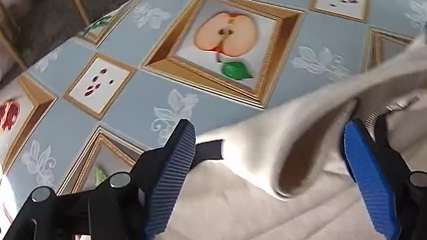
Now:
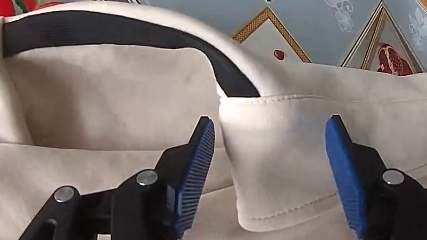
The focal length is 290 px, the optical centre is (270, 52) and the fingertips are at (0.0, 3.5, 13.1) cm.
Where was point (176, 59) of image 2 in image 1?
[206, 180]
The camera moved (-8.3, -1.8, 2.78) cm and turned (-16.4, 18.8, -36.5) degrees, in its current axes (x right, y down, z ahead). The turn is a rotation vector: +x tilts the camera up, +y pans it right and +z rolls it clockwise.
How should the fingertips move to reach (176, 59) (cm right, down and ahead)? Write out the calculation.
Same point in image 1: (206, 180)
Lens distortion: too large to triangulate
Depth: about 13.6 cm
Right of the camera: about -4.6 cm
Down from the camera: about 0.3 cm
Offset = (right, down, depth) - fingertips = (-4.6, 0.3, 13.6) - (0.0, 3.5, 13.1) = (-4.6, -3.2, 0.5) cm
Between the fingers? no
